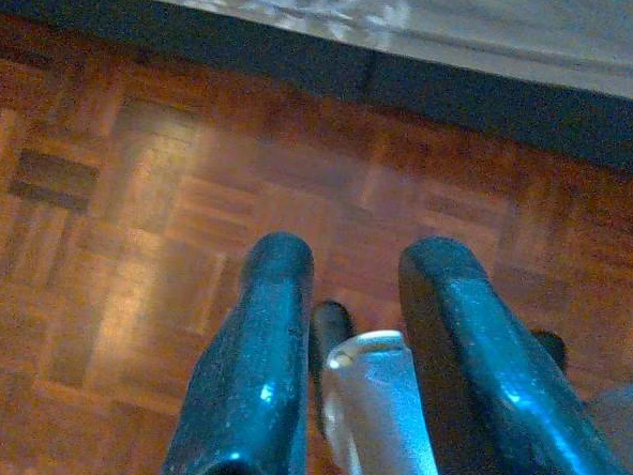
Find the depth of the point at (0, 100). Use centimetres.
69.9
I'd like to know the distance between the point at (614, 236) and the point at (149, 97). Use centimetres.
76.4
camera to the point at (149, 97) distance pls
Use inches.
27.2
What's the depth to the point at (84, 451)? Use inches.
25.7
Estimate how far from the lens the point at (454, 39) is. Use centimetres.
39.3
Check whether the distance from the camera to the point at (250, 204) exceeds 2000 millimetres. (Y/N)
N
